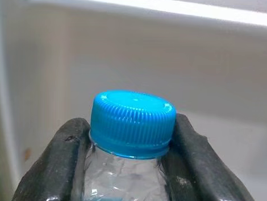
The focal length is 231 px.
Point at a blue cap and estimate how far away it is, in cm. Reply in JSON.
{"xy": [133, 124], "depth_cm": 7.2}
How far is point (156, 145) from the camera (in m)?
0.075
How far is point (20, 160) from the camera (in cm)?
21.1
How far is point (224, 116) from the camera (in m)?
0.235
